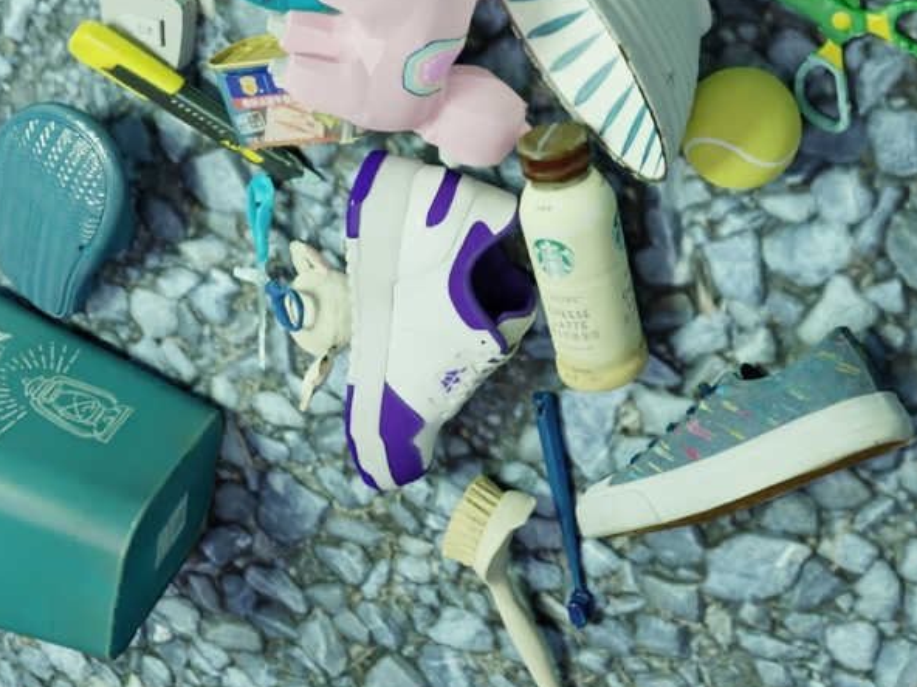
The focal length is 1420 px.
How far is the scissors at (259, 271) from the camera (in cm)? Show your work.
Edge pixels: (264, 173), (265, 368)
Real span parallel to the image plane ≈ 12.5 cm
Apparent span = √((265 − 264)² + (368 − 173)²) = 195 px
Distance from the camera = focal length × real span / apparent span = 1420 × 12.5 / 195 = 91.0 cm
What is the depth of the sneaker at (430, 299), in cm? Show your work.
Edge pixels: (383, 150), (383, 491)
Real span parallel to the image plane ≈ 21.3 cm
Apparent span = 491 − 150 = 341 px
Distance from the camera = focal length × real span / apparent span = 1420 × 21.3 / 341 = 88.7 cm
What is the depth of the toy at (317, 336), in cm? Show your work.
Edge pixels: (300, 240), (304, 411)
Real span parallel to the image plane ≈ 11.0 cm
Apparent span = √((304 − 300)² + (411 − 240)²) = 171 px
Distance from the camera = focal length × real span / apparent span = 1420 × 11.0 / 171 = 91.3 cm
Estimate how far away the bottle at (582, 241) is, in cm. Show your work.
Edge pixels: (550, 123), (604, 391)
Real span parallel to the image plane ≈ 15.9 cm
Apparent span = √((604 − 550)² + (391 − 123)²) = 273 px
Distance from the camera = focal length × real span / apparent span = 1420 × 15.9 / 273 = 82.7 cm
